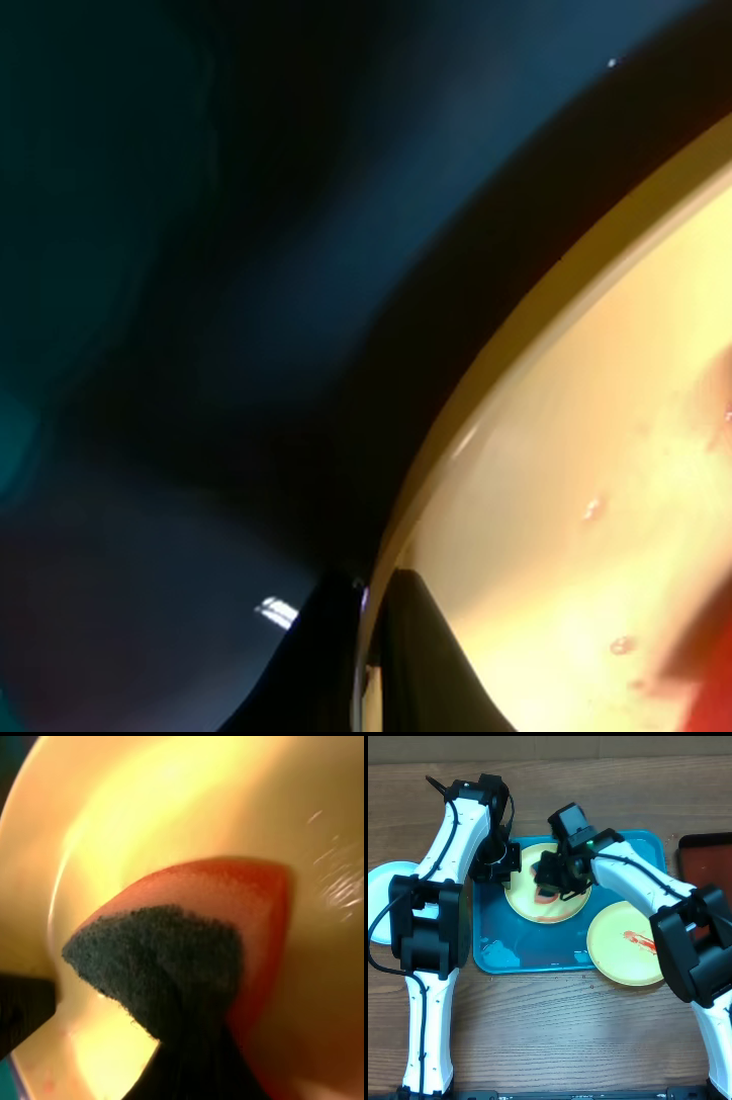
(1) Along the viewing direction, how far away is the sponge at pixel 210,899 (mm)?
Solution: about 97 mm
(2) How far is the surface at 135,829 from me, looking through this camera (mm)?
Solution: about 107 mm
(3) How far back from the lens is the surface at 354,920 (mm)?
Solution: about 85 mm
